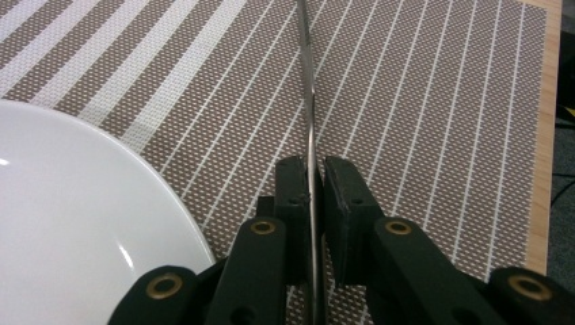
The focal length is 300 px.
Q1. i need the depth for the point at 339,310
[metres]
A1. 0.083 m.

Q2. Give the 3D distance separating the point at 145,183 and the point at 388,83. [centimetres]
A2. 11.2 cm.

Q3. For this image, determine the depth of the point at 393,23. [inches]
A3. 6.0 in.

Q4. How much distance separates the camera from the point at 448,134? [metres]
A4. 0.129 m.

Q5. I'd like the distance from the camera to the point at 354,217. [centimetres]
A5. 7.2 cm.

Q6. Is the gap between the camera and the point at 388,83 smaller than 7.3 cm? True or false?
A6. False.

